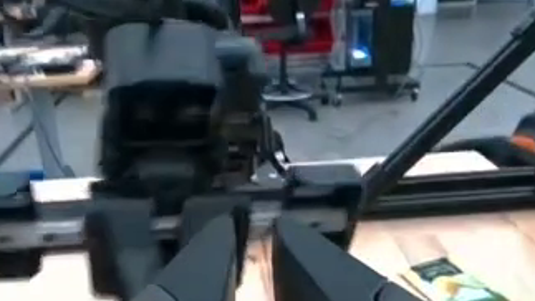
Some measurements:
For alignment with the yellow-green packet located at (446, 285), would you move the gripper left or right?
For the yellow-green packet located at (446, 285), it's right.
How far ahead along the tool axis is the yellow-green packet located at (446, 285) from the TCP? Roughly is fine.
Around 32 centimeters forward.
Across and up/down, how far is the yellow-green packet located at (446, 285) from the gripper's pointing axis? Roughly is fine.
It's 20 centimeters right and 22 centimeters down.
